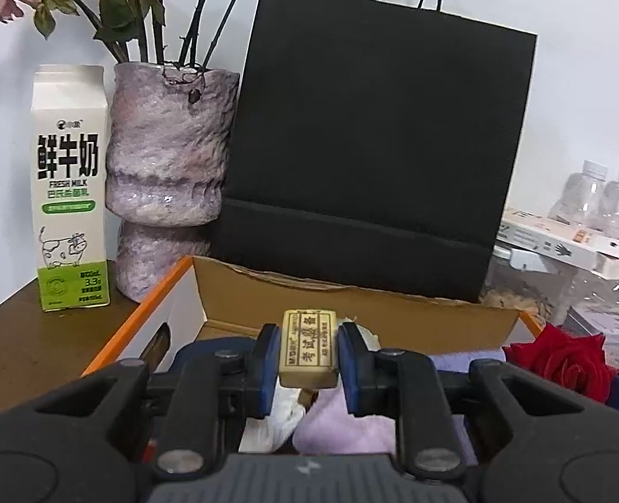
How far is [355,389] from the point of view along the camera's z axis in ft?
0.328

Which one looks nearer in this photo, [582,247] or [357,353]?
[357,353]

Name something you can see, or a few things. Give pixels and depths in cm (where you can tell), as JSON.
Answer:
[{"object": "small tan eraser", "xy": [308, 348]}, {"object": "black paper bag", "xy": [371, 152], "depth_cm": 36.7}, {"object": "milk carton", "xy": [69, 187], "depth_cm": 34.8}, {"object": "lilac cloth", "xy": [348, 425]}, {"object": "open orange cardboard box", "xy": [137, 322], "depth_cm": 27.6}]

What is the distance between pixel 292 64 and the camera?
349mm

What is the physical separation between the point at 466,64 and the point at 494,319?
0.238 meters

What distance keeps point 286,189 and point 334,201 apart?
4.3cm

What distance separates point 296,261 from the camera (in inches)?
15.80

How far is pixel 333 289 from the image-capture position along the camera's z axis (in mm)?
393

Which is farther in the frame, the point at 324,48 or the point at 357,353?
the point at 324,48

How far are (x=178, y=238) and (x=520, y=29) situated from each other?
0.441m

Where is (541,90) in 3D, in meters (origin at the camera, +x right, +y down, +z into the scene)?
(0.273, -0.186, 0.436)

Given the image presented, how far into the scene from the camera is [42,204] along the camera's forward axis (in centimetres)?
33.9

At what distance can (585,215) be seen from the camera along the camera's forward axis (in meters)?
0.452

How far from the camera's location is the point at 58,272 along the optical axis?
1.212 feet

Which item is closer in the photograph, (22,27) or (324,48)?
(324,48)

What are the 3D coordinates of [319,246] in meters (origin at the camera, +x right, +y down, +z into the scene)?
(0.009, -0.004, 0.396)

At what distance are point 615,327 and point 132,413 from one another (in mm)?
490

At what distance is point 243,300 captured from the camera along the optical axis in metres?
0.403
